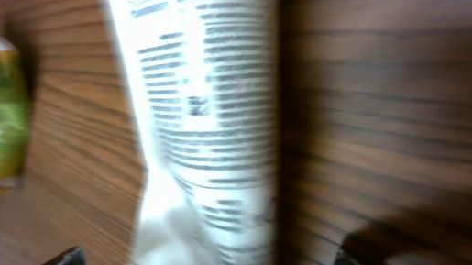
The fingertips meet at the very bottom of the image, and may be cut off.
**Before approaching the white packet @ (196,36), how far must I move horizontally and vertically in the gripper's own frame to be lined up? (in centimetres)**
0.3 cm to the left and 6.7 cm up.

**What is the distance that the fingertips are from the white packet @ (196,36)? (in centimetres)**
6.8 cm.

